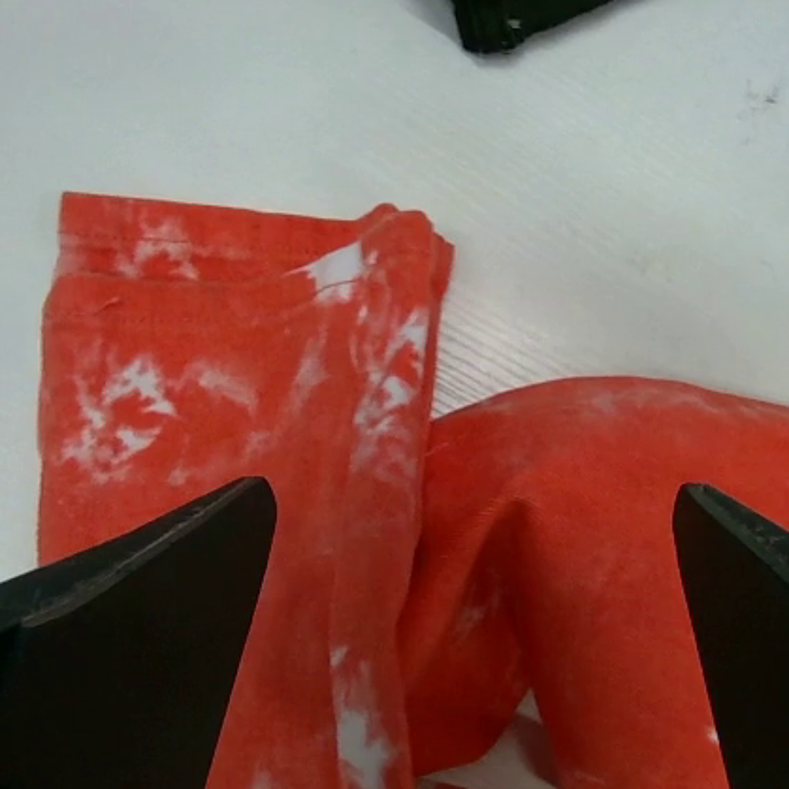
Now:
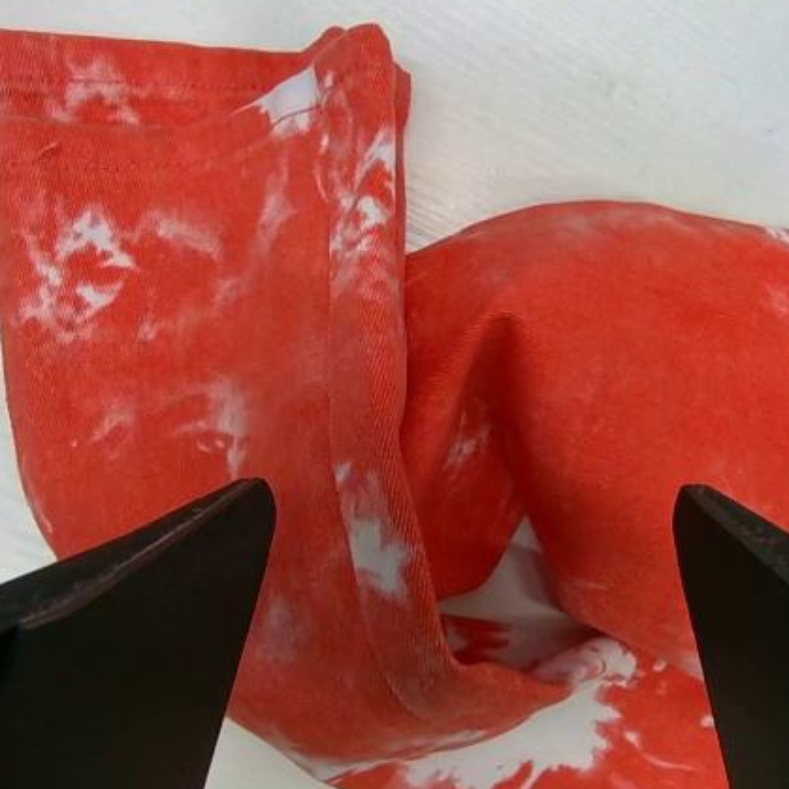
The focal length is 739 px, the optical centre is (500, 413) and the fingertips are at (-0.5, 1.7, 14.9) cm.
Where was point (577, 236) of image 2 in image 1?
[600, 416]
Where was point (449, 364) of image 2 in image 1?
[460, 541]
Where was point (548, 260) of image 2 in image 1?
[570, 441]
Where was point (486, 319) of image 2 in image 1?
[500, 501]
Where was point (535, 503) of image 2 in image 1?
[539, 684]
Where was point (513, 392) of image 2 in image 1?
[524, 571]
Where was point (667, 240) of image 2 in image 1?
[692, 420]
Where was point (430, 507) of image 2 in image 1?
[432, 674]
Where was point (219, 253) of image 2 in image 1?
[254, 406]
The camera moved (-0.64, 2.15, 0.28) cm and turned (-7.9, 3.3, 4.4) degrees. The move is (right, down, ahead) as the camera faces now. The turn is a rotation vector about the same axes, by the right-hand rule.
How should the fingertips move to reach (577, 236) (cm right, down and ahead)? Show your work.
In image 1: (600, 416)
Lens distortion: small
Corrected for the turn = (600, 416) rotated by (7.9, -3.3, -4.4) degrees = (554, 308)
Disparity in y = 308 - 236 = 72 px
Pixels from centre = 308 - 413 = -105 px
Depth = (focal length * move down - pixels from centre * move ahead) / disparity = (739 * 2.15 - (-105) * 0.28) / 72 = (1588.85 - (-29.4)) / 72 = 1618.25 / 72 = 22.5 cm
Right of the camera = (x - centre x) * depth / focal length = (577 - 500) * 22.5 / 739 = 2.3 cm
Down from the camera = (y - centre y) * depth / focal length = (236 - 413) * 22.5 / 739 = -5.4 cm
From the fingertips = (right, down, depth) - fingertips = (2.3, -5.4, 22.5) - (-0.5, 1.7, 14.9) = (2.8, -7.1, 7.6) cm
Would closing now pinch that exact spot? no
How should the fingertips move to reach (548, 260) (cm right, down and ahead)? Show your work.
In image 1: (570, 441)
Lens distortion: small
Corrected for the turn = (570, 441) rotated by (7.9, -3.3, -4.4) degrees = (525, 335)
Disparity in y = 335 - 260 = 75 px
Pixels from centre = 335 - 413 = -78 px
Depth = (focal length * move down - pixels from centre * move ahead) / disparity = (739 * 2.15 - (-78) * 0.28) / 75 = (1588.85 - (-21.84)) / 75 = 1610.69 / 75 = 21.5 cm
Right of the camera = (x - centre x) * depth / focal length = (548 - 500) * 21.5 / 739 = 1.4 cm
Down from the camera = (y - centre y) * depth / focal length = (260 - 413) * 21.5 / 739 = -4.5 cm
From the fingertips = (right, down, depth) - fingertips = (1.4, -4.5, 21.5) - (-0.5, 1.7, 14.9) = (1.9, -6.2, 6.6) cm
Would closing now pinch that exact spot? no
